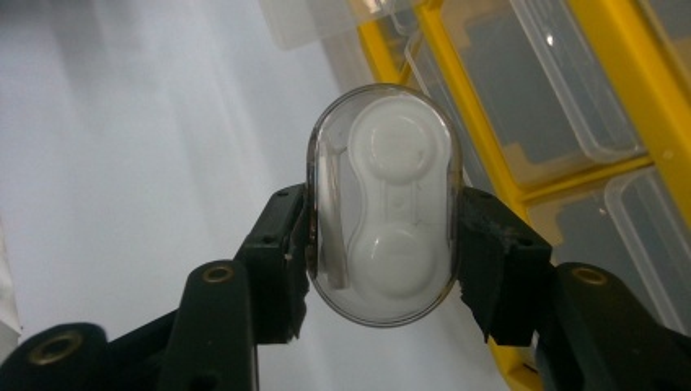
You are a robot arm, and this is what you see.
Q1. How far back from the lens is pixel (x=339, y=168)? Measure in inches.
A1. 3.3in, roughly.

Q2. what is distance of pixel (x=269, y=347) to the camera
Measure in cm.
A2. I'd say 28.7cm.

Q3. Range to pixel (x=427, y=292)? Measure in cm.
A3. Close to 8.2cm.

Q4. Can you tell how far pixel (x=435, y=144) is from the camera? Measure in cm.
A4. 8.1cm, roughly.

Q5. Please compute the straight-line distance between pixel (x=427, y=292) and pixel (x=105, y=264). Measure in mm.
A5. Around 307mm, point to point.

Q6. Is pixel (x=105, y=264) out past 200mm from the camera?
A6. Yes.

